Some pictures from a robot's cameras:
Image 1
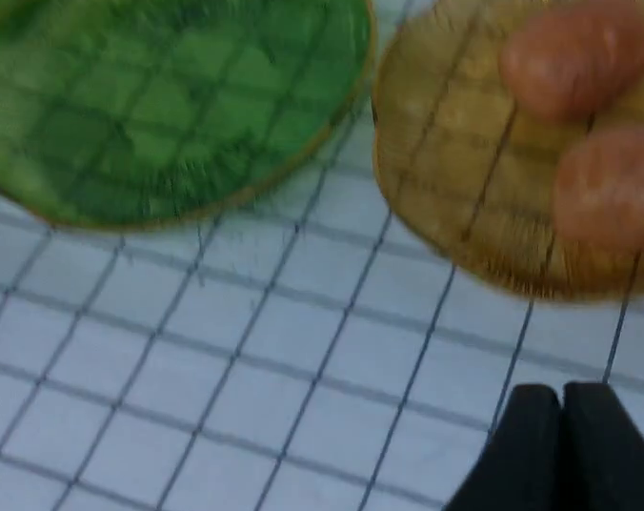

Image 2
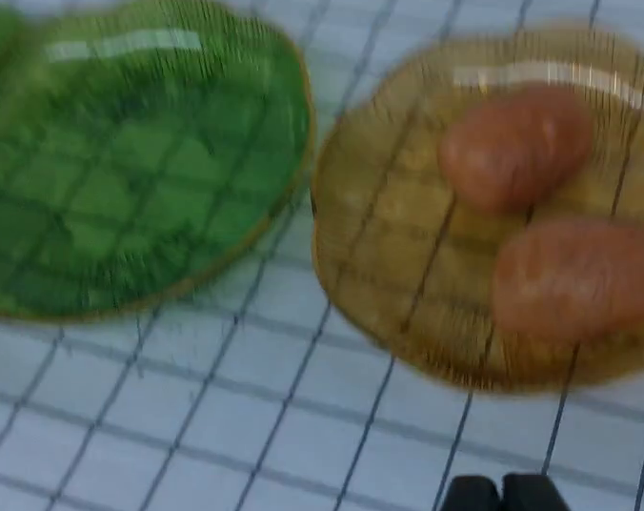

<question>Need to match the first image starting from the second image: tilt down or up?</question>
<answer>down</answer>
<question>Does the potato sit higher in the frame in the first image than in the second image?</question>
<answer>yes</answer>
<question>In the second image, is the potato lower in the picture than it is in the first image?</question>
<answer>yes</answer>
